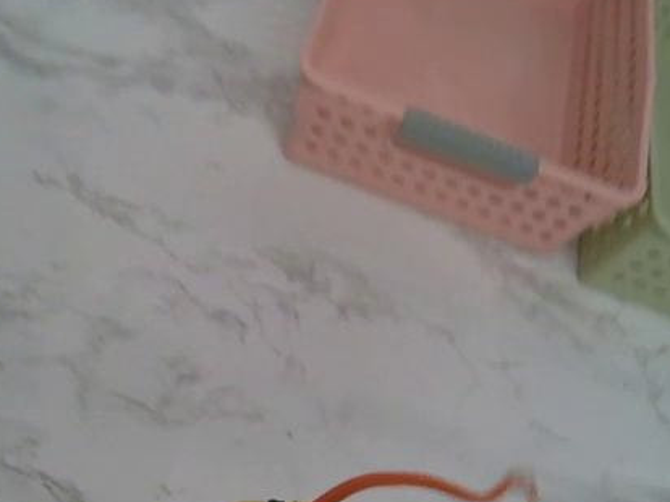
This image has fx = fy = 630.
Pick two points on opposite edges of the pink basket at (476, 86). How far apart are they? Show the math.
True size ≈ 22.0 cm
Opposite edges: (296, 103), (651, 103)
Apparent size = 651 - 296 = 355 px
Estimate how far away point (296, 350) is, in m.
0.364
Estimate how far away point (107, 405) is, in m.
0.330
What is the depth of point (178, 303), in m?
0.361
